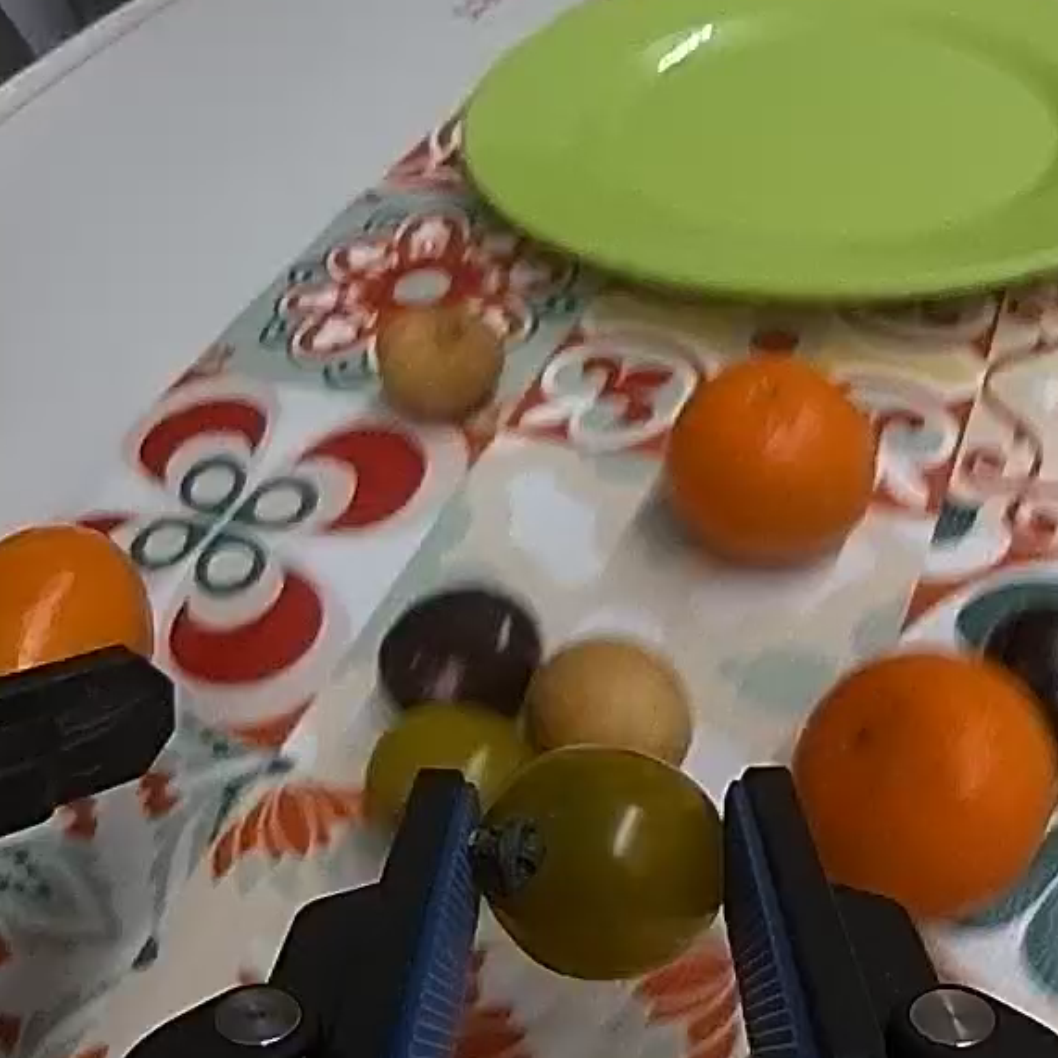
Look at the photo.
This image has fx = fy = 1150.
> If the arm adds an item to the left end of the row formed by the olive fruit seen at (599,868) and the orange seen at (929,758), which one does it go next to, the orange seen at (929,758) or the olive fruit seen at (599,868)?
The olive fruit
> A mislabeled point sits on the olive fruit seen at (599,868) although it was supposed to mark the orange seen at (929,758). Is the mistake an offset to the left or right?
Left
